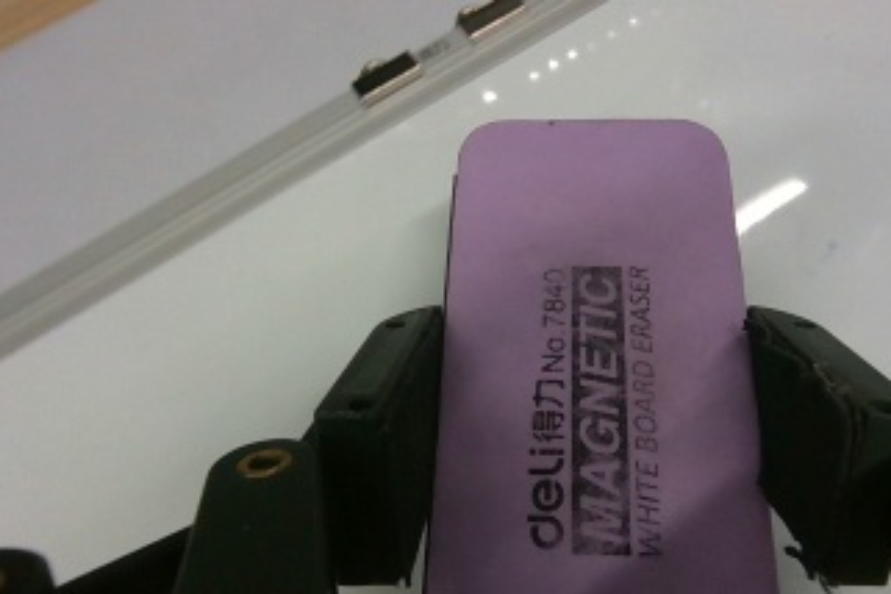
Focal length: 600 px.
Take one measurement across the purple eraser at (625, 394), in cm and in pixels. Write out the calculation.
True size ≈ 4.5 cm
Endpoints: (442, 394), (753, 394)
Size in pixels = 753 - 442 = 311 px
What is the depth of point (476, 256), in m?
0.096
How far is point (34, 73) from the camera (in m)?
0.200
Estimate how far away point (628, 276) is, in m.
0.093
